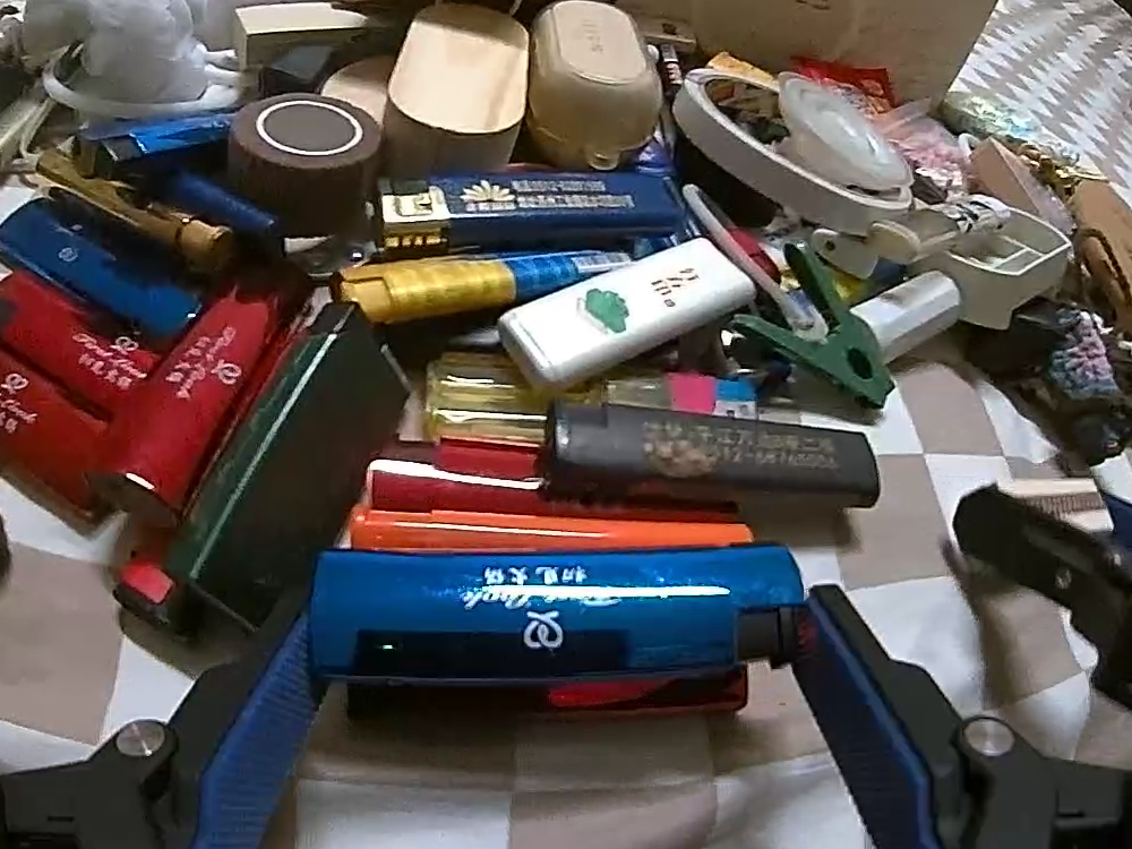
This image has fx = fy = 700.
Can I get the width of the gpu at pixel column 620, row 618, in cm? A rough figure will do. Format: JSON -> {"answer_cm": null}
